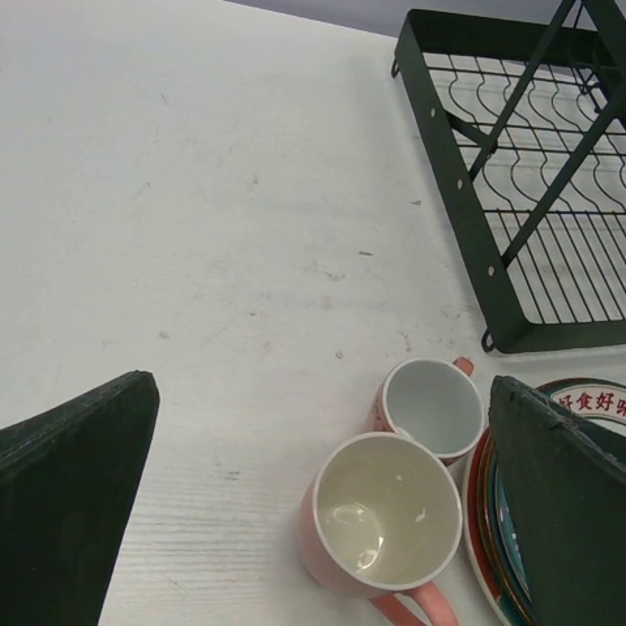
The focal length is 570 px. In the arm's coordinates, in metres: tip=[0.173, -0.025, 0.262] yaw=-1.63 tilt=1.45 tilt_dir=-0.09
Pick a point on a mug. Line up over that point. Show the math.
Mug: at (380, 514)
Where the gripper would land: (240, 553)
Offset right in the picture ≈ 0.090 m
Offset up in the picture ≈ 0.027 m
Picture right, in the arm's axes = (cos(yaw), sin(yaw)) = (cos(-1.63), sin(-1.63)) = (-0.059, -0.998)
Picture up, in the arm's axes = (-sin(yaw), cos(yaw)) = (0.998, -0.059)
Move = offset right · picture right + offset up · picture up = 0.090 · (-0.059, -0.998) + 0.027 · (0.998, -0.059) = (0.022, -0.091) m
New position = tip + move = (0.173, -0.025) + (0.022, -0.091) = (0.195, -0.116) m
Length of the move = √(0.022² + (-0.091)²) = 0.094 m
Already lined up (within 0.02 m)? 0.094 ≥ 0.02, so no
